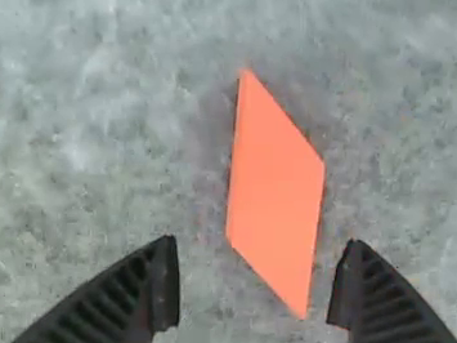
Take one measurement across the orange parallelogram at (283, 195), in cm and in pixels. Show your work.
Physical span ≈ 2.8 cm
Edge pixels: (229, 190), (323, 199)
Apparent span = √((323 − 229)² + (199 − 190)²) = 94 px
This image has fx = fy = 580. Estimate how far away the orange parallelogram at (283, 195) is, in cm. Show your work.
Depth = focal length × physical span ÷ apparent span = 580 × 2.8 ÷ 94 = 17.3 cm
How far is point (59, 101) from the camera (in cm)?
15.9
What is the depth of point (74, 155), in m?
0.16
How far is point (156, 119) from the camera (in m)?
0.17
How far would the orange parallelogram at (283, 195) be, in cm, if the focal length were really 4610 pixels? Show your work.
Depth = focal length × physical span ÷ apparent span = 4610 × 2.8 ÷ 94 = 137.3 cm
